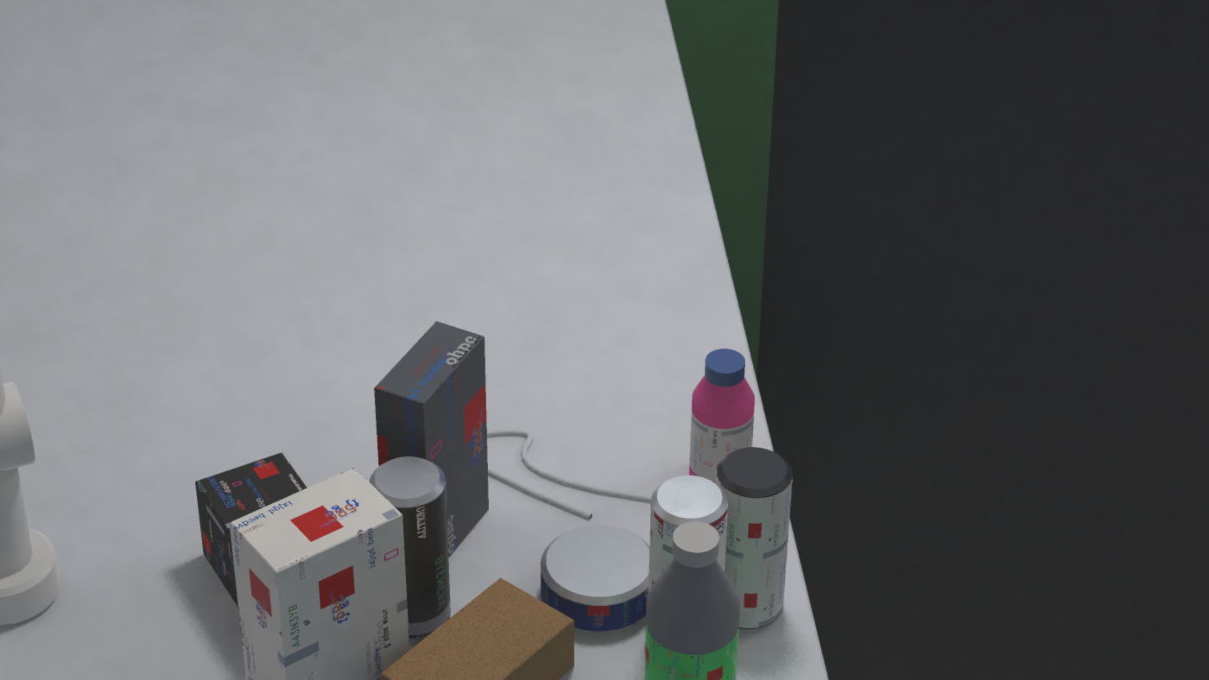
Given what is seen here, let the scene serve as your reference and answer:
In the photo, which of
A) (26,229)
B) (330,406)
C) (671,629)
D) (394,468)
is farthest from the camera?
(26,229)

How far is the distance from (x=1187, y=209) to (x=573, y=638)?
217.1cm

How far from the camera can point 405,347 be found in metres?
2.113

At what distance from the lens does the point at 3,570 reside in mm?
1835

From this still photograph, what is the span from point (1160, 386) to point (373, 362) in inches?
63.66

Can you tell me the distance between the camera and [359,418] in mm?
2039

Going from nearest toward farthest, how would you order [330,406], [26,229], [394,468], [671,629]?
[671,629], [394,468], [330,406], [26,229]

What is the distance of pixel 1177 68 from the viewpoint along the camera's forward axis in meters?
4.060

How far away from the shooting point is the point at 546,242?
7.328 feet

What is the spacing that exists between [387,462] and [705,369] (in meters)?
0.268

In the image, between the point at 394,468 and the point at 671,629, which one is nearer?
the point at 671,629

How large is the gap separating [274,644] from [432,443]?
0.195 m

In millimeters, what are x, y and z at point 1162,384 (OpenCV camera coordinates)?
(745, 59, 3422)

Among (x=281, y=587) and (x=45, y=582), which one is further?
(x=45, y=582)

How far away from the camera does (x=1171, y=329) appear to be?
3.519m

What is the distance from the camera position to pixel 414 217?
7.418 feet

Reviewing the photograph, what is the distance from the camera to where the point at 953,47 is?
4106mm

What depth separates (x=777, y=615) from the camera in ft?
6.084

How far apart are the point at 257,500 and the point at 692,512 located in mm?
325

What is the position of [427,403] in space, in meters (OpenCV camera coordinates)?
(-0.124, 0.044, 1.794)

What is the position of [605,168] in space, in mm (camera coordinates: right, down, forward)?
(1, -155, 2325)

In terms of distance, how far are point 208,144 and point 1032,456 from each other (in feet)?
4.456
